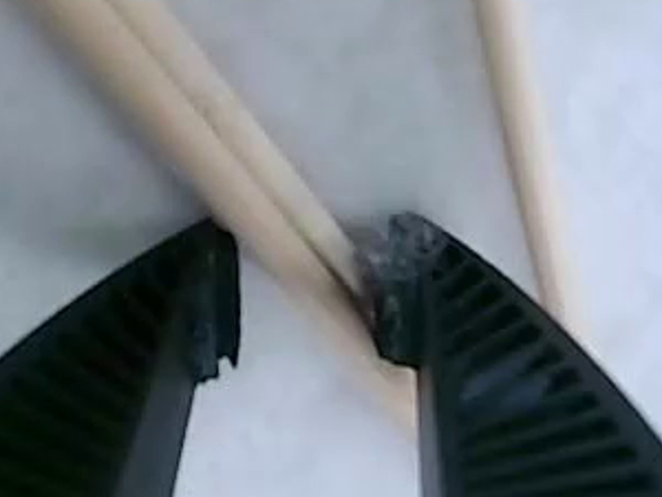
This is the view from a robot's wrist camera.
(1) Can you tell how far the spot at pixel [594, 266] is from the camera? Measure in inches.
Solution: Around 5.9in
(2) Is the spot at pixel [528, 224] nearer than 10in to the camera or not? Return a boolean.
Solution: True
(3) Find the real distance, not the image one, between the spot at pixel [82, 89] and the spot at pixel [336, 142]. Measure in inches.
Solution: Around 1.3in
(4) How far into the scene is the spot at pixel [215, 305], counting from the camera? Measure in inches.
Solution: Around 4.9in
